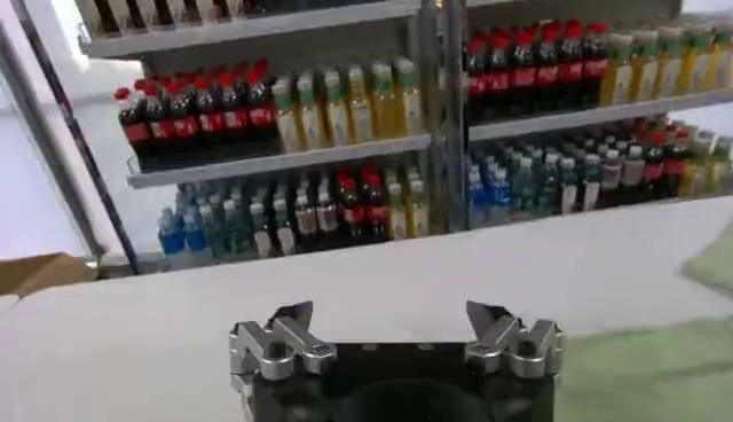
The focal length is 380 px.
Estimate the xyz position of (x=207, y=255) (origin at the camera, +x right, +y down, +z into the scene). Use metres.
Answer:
(-0.513, 0.125, 1.210)

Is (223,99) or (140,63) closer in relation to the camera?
(223,99)

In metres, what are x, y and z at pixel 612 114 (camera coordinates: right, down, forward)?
(0.725, -0.302, 1.111)

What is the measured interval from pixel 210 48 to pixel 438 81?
77.7cm

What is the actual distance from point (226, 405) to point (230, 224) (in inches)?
37.82

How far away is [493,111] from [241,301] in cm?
98.5

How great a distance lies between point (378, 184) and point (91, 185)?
1.429 m

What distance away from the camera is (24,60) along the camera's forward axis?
1.523 m

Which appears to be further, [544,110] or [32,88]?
[32,88]

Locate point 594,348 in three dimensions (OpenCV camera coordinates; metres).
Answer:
(0.168, 0.097, 0.277)

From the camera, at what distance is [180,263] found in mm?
1195

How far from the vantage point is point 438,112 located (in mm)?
1037

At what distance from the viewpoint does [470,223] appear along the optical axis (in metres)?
1.210

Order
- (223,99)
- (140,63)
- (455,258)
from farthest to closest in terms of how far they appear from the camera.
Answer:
(140,63)
(223,99)
(455,258)

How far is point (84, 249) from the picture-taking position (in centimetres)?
183.2

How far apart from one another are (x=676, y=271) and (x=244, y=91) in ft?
3.385

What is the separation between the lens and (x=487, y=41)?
1091 mm

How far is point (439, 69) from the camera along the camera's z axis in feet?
3.189

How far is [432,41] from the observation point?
97.6cm

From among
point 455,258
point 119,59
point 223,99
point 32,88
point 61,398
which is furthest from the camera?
point 32,88

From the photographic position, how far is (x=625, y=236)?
1.319 ft

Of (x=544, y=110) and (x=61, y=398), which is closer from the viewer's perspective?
(x=61, y=398)

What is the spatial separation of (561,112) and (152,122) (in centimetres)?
117.6
